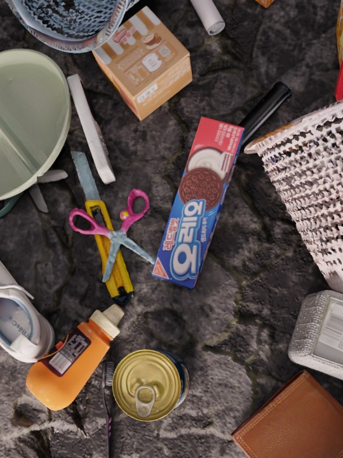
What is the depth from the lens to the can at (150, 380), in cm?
67.9
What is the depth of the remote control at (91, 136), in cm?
78.5
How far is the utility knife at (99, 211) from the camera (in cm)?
77.9
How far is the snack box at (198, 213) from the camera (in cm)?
72.3
